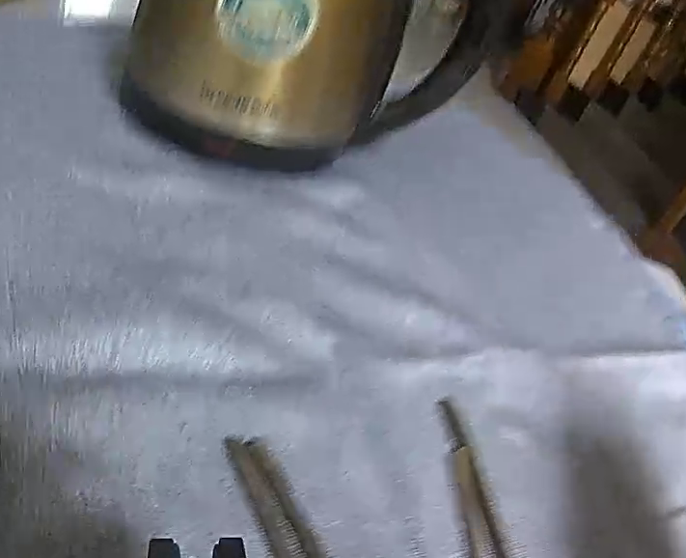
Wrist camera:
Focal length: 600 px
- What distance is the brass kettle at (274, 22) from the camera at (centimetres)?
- The brass kettle at (274, 22) sits about 30.0 centimetres away.
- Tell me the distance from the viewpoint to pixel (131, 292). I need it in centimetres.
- Roughly 24.0 centimetres from the viewpoint.
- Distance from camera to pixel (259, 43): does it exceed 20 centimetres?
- yes
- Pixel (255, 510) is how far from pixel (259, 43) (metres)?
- Around 0.237 metres, point to point.
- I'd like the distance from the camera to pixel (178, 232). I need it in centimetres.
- Its depth is about 27.9 centimetres.
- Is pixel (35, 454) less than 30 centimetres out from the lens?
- yes
